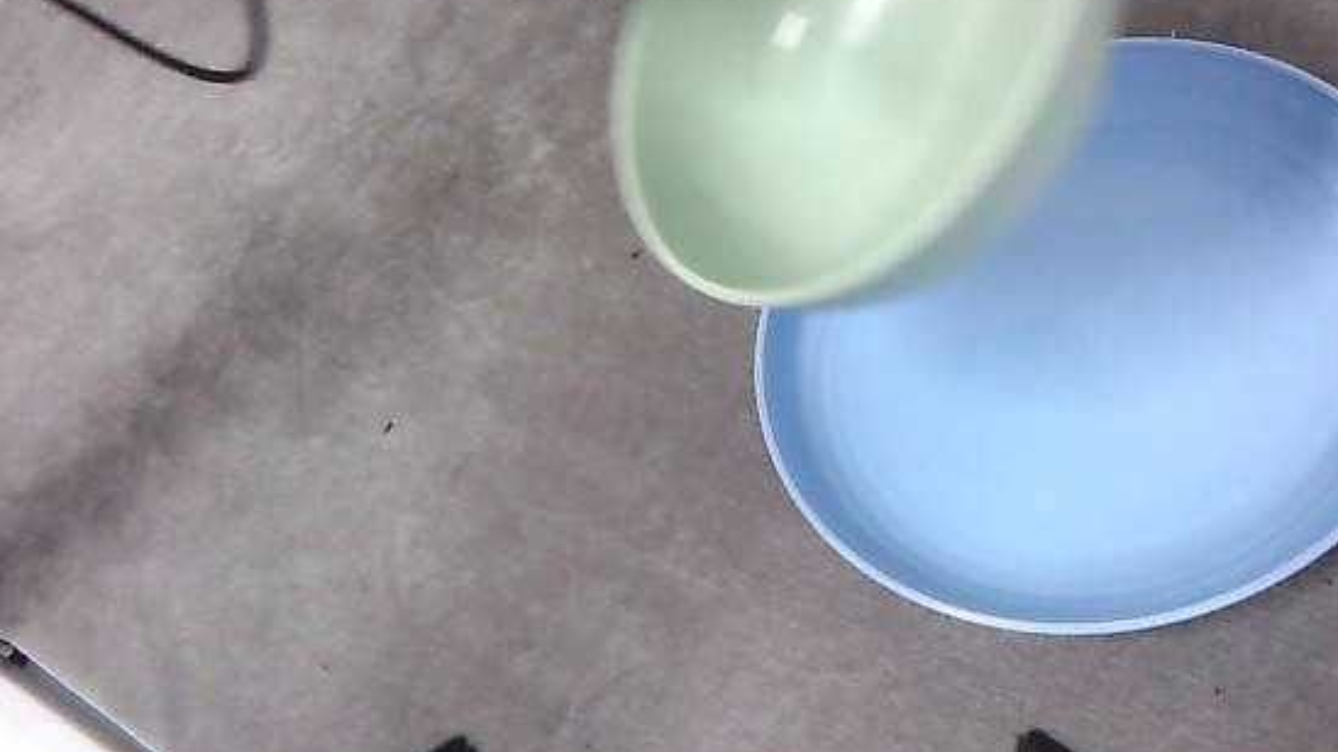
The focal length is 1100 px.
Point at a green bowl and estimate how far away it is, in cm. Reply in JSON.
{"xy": [838, 120], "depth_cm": 29.6}
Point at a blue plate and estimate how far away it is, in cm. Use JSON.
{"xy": [1131, 418], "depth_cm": 33.4}
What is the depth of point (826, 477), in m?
0.35
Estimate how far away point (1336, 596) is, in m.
0.30
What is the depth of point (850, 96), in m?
0.29
